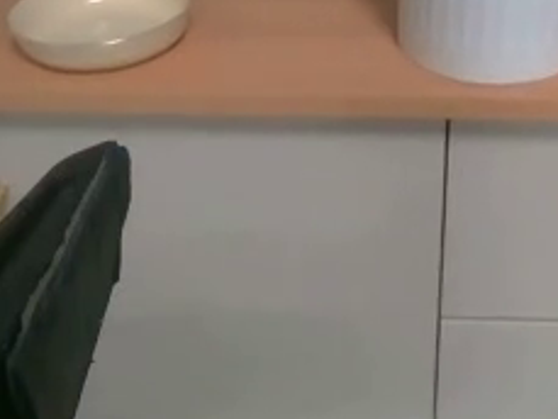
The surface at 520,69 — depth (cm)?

50.0 centimeters

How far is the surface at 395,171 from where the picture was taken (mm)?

563 millimeters

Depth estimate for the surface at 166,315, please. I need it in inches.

27.7 inches

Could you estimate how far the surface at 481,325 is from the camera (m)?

0.650 meters

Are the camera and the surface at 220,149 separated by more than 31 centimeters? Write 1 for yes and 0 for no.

1

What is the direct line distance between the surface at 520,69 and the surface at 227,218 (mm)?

245 millimeters

